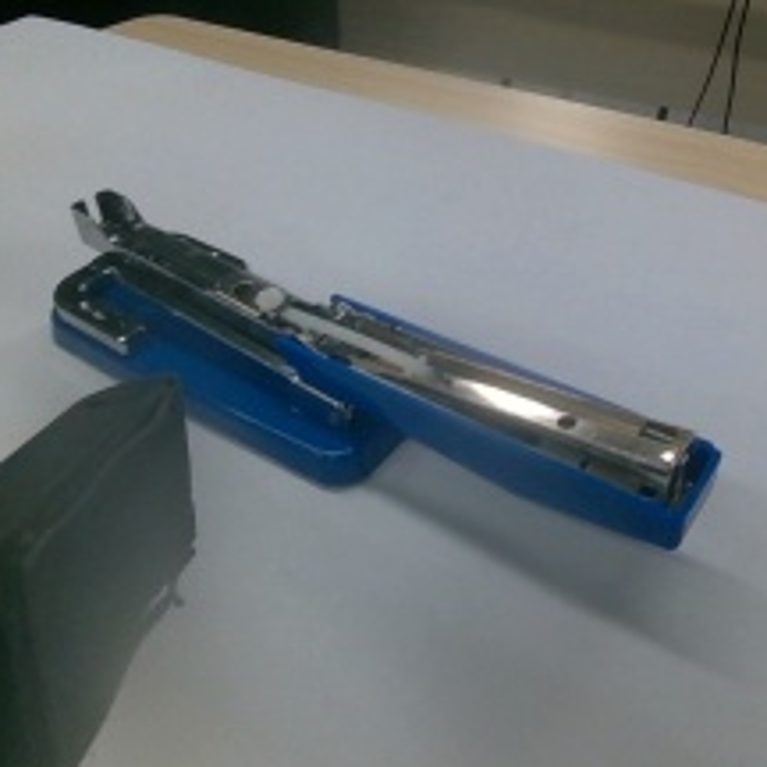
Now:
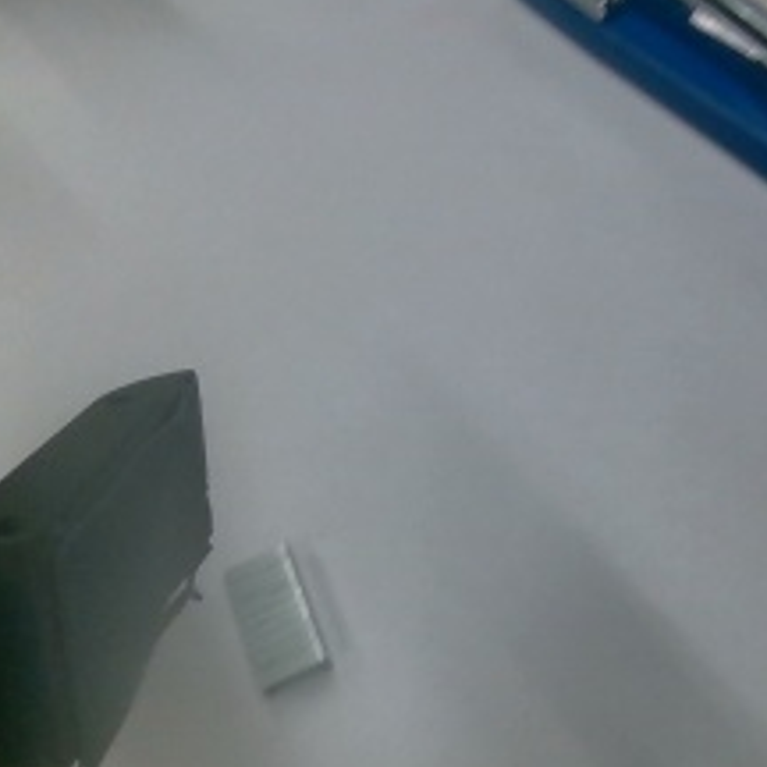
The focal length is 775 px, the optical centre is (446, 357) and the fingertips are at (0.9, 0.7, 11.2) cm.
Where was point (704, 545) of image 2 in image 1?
out of view
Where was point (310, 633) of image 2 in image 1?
out of view
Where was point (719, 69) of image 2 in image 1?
[239, 378]
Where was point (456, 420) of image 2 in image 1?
out of view
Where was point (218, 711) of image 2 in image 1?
out of view
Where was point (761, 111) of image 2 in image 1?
[279, 410]
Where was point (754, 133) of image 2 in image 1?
[275, 430]
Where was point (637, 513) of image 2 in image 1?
out of view
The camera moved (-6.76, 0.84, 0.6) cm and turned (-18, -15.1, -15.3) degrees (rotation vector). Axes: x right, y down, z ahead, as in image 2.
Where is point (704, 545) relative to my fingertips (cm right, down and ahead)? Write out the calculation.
Match in image 1: out of view, so can't triangulate
Depth ≈ 15.5 cm
Right of the camera = (x − centre x) × depth ÷ focal length = (704 − 446) × 15.5 ÷ 775 = 5.2 cm
Down from the camera = (y − centre y) × depth ÷ focal length = (545 − 357) × 15.5 ÷ 775 = 3.8 cm
Offset = (right, down, depth) − fingertips = (5.2, 3.8, 15.5) − (0.9, 0.7, 11.2) = (4.3, 3.1, 4.3) cm
Would closing now pinch that exact spot? no
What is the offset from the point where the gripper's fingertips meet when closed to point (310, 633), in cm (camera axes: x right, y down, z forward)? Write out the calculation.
Match in image 1: out of view, so can't triangulate
Depth ≈ 14.4 cm
Right of the camera = (x − centre x) × depth ÷ focal length = (310 − 446) × 14.4 ÷ 775 = -2.5 cm
Down from the camera = (y − centre y) × depth ÷ focal length = (633 − 357) × 14.4 ÷ 775 = 5.1 cm
Offset = (right, down, depth) − fingertips = (-2.5, 5.1, 14.4) − (0.9, 0.7, 11.2) = (-3.4, 4.4, 3.2) cm
Would closing now pinch that exact spot? no
